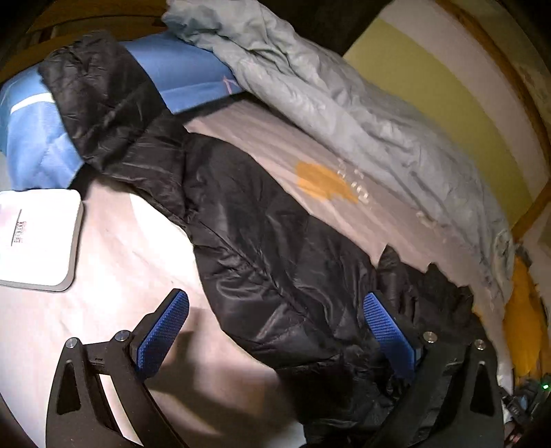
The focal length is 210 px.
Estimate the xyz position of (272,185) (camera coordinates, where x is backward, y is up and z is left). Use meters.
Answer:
(-0.237, 0.051, 0.002)

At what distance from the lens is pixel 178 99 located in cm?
24.4

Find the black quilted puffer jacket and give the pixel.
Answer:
(262, 241)

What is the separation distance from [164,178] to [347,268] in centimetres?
19.3

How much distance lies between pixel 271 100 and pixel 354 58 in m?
0.570

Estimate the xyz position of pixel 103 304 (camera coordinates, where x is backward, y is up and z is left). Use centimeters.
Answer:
(-10.2, -5.0, 11.5)

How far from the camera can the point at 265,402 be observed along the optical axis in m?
0.108

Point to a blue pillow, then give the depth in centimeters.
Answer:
[179,72], 23.2 centimeters

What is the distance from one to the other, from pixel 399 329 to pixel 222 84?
1.519 feet

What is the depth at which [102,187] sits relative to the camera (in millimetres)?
150

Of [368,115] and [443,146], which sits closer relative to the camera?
[368,115]

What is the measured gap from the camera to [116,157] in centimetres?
13.8

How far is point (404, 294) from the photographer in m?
0.174

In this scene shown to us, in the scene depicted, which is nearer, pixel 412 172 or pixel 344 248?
pixel 344 248

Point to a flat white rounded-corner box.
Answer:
[38, 238]

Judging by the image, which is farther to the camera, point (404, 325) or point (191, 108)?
point (191, 108)

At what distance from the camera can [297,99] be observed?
386mm

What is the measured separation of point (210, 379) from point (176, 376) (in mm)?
22

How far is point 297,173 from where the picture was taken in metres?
0.324

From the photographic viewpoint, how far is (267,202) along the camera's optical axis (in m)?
0.212
